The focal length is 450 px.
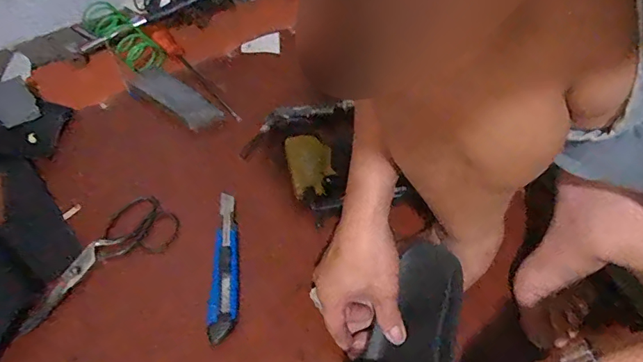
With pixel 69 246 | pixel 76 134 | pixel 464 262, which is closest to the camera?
pixel 464 262

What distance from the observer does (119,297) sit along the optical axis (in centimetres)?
51.1

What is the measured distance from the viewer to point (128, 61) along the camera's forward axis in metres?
0.695

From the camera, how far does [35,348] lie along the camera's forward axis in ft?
1.549

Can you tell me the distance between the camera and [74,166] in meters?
0.605

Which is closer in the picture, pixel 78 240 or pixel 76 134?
pixel 78 240

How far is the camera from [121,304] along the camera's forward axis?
0.508 meters

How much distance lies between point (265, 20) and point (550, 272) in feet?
2.053

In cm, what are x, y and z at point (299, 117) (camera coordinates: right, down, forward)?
(-3.1, -9.0, 63.6)

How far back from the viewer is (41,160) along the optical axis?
60.1 cm

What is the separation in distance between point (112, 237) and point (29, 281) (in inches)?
3.67

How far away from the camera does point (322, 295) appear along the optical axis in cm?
43.5

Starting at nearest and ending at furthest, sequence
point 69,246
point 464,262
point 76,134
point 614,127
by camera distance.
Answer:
point 614,127 < point 464,262 < point 69,246 < point 76,134

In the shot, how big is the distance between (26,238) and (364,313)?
40.5 cm

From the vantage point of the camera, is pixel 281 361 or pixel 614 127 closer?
pixel 614 127

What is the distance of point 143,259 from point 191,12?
44.8 cm

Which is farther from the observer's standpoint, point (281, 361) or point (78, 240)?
point (78, 240)

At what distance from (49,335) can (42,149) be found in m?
0.259

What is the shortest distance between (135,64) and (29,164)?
0.212m

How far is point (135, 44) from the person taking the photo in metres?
0.703

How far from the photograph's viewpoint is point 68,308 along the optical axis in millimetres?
498

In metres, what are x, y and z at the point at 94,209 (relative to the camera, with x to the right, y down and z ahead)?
(-0.286, 0.036, 0.576)

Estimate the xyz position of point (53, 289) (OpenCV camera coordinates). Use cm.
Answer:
(-29.5, 12.0, 50.7)
